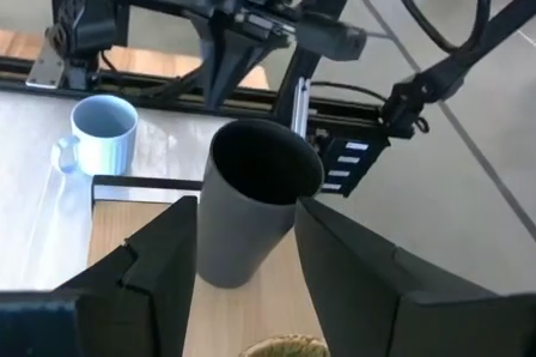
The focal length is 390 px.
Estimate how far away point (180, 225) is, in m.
0.085
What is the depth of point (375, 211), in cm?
175.3
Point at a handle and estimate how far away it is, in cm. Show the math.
Location: (67, 143)
Edge pixels: (64, 173), (65, 137)
Size in pixels = √((65 - 64)² + (173 - 137)²) = 36 px
Actual size ≈ 5.0 cm
Depth = focal length × actual size / size in pixels = 390 × 5.0 / 36 = 54.2 cm
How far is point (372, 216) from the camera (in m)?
1.724
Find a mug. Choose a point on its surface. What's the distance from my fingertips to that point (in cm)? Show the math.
Where the fingertips would meet: pixel (248, 213), depth ≈ 11.0 cm
Mug: pixel (98, 143), depth ≈ 50.0 cm
Forward = object depth - fingertip depth = 50.0 - 11.0 = 39.0 cm
Right of the fingertips ≈ -15.7 cm
Down from the fingertips ≈ -2.2 cm
Distance = √(forward² + right² + down²) = √(39.0² + (-15.7)² + (-2.2)²) = 42.1 cm
